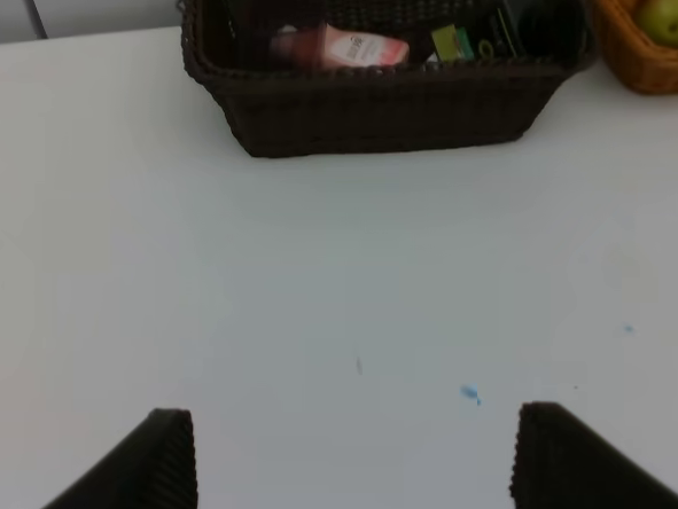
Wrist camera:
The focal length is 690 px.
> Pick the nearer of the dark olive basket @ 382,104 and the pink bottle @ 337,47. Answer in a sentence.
Between the dark olive basket @ 382,104 and the pink bottle @ 337,47, the one more in the foreground is the dark olive basket.
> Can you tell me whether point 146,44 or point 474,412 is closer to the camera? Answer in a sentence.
Comparing point 146,44 and point 474,412, the smaller distance from the camera belongs to point 474,412.
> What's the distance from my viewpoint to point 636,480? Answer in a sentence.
In this image, the depth of point 636,480 is roughly 91 millimeters.
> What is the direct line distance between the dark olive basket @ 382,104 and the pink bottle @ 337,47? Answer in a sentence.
In the real scene, the dark olive basket @ 382,104 and the pink bottle @ 337,47 are separated by 105 millimeters, point to point.
